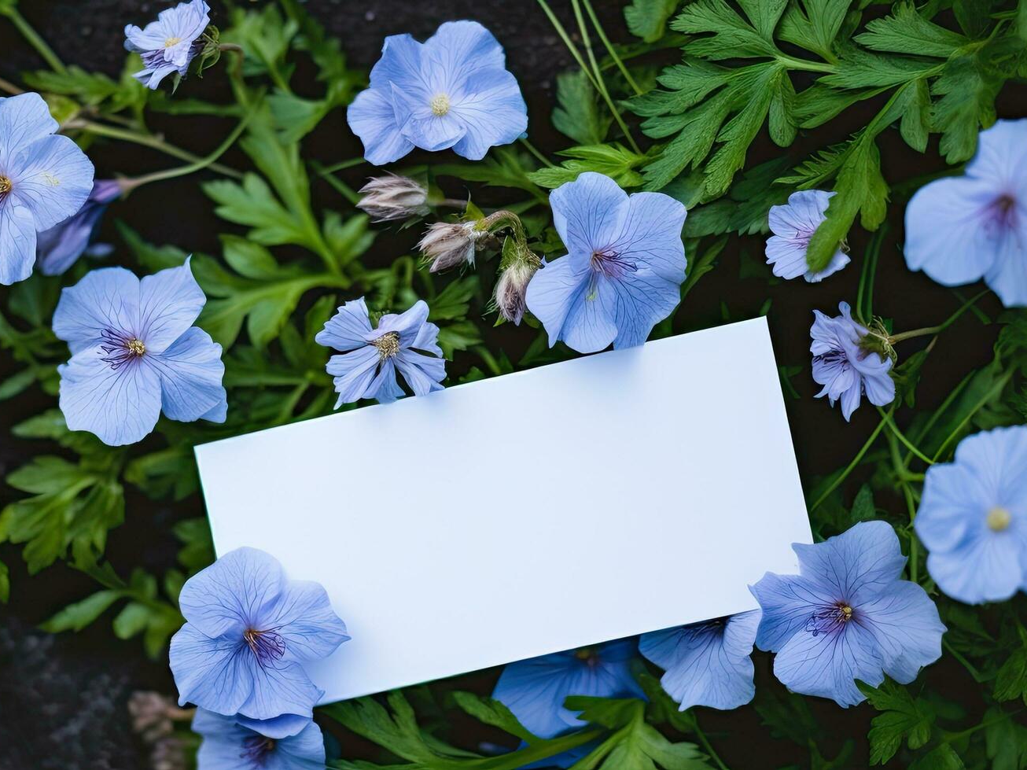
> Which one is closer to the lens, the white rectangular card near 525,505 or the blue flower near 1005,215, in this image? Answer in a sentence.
Of the white rectangular card near 525,505 and the blue flower near 1005,215, the lower depth value goes to the blue flower.
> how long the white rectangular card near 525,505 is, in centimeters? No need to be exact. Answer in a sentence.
At full length, the white rectangular card near 525,505 measures close to 14 cm.
